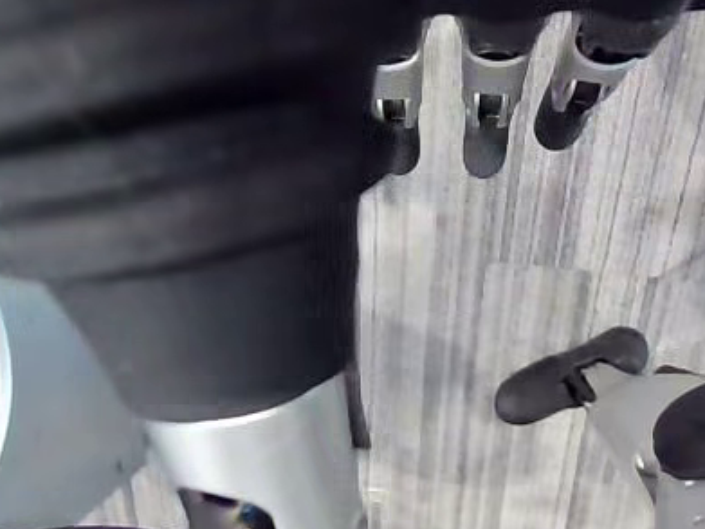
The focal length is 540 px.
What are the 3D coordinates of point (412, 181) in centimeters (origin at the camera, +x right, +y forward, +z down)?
(6.6, 60.0, -9.0)

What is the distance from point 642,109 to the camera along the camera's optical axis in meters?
0.530

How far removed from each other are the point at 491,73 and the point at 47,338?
1.947 ft

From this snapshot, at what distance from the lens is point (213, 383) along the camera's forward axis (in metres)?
0.062

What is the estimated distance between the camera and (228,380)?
62mm

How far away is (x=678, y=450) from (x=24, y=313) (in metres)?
0.588

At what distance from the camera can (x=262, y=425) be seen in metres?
0.064

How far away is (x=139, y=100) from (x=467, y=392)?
0.639 metres

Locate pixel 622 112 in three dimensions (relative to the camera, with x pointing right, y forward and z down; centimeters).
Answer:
(27.0, 53.5, -15.1)

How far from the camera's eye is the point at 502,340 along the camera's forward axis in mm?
618

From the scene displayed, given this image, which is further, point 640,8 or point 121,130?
point 640,8

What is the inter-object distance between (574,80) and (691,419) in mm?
268

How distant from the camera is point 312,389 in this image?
0.212 ft

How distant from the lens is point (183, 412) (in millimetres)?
63

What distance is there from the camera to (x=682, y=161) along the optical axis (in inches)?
20.95

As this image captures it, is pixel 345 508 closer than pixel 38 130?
No

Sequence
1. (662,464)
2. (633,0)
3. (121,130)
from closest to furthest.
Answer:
1. (121,130)
2. (633,0)
3. (662,464)

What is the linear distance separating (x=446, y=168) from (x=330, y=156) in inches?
21.58

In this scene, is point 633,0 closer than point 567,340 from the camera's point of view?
Yes

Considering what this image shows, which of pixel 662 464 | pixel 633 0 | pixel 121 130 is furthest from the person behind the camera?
pixel 662 464

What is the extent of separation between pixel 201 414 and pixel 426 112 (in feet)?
1.812

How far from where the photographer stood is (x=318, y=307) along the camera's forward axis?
6.2 cm

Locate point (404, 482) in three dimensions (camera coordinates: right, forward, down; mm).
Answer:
(69, 702, 289)
